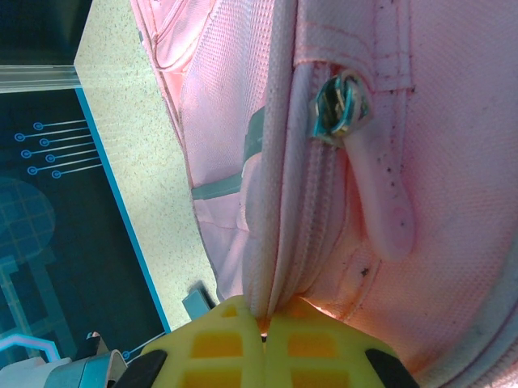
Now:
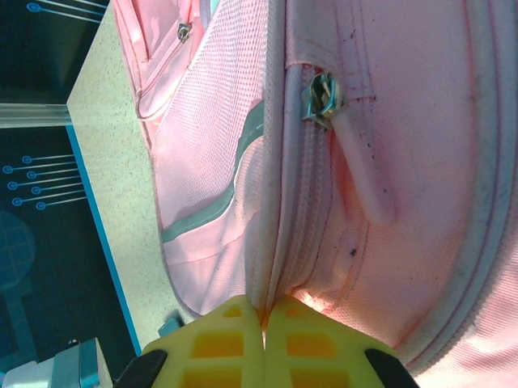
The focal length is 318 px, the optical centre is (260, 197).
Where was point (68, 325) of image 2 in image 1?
[93, 292]
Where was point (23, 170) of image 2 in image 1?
[36, 137]
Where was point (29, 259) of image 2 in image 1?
[50, 229]
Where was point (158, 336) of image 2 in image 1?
[181, 305]
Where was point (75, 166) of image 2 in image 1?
[88, 132]
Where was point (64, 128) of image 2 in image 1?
[73, 91]
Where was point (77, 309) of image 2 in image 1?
[100, 277]
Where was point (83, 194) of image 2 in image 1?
[99, 161]
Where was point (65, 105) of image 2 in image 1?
[72, 66]
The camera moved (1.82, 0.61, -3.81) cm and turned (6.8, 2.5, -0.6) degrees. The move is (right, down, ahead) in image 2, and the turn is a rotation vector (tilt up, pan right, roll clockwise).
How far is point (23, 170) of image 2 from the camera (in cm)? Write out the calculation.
In image 1: (36, 137)
Lens distortion: small
Without the rotation = (36, 137) rotated by (-6.8, -2.5, 0.6) degrees = (19, 172)
Disparity in x = 19 - 23 = -4 px, too small to triangulate
Depth by eye: about 70.1 cm
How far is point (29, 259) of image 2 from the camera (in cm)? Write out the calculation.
In image 1: (50, 229)
Lens distortion: small
Without the rotation = (50, 229) rotated by (-6.8, -2.5, 0.6) degrees = (25, 267)
Disparity in y = 267 - 259 = 8 px, too small to triangulate
Depth by eye: about 67.0 cm
